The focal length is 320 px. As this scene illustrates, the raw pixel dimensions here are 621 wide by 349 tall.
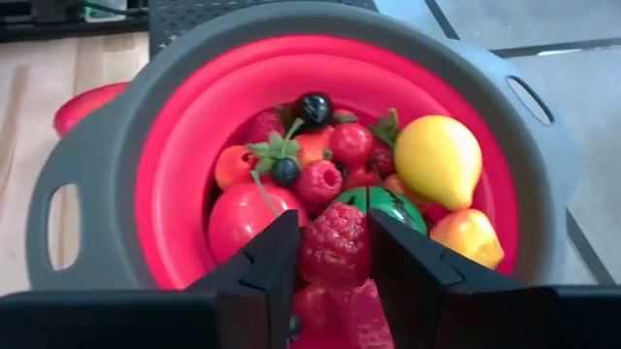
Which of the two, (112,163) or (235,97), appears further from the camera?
(235,97)

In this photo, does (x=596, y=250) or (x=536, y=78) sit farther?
(x=536, y=78)

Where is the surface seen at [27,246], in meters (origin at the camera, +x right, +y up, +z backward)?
(-0.098, -0.026, -0.109)

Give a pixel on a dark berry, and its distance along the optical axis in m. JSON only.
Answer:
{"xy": [312, 107], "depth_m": 0.186}

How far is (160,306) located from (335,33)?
7.33 inches

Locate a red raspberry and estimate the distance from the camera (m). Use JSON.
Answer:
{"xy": [334, 241], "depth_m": 0.094}

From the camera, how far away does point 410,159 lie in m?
0.164

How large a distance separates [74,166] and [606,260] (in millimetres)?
1741

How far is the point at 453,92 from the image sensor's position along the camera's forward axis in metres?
0.182

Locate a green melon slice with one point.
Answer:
(389, 209)

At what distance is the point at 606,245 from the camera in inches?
50.20

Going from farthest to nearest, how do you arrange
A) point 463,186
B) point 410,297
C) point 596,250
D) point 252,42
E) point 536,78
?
point 536,78
point 596,250
point 252,42
point 463,186
point 410,297

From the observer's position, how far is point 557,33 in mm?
1873

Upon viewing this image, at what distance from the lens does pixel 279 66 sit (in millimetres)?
193

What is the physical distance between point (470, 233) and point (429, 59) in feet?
0.340

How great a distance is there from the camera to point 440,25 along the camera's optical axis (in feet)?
5.899

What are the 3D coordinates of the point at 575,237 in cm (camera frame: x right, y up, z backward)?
(109.9, -26.2, -128.1)

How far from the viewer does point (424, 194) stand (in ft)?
0.525

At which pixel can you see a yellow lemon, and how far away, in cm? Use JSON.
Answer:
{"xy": [438, 159], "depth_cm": 15.5}

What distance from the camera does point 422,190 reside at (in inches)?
6.30

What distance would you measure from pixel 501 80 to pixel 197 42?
16.2cm

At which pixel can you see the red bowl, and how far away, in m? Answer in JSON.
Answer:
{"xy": [175, 166], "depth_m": 0.162}
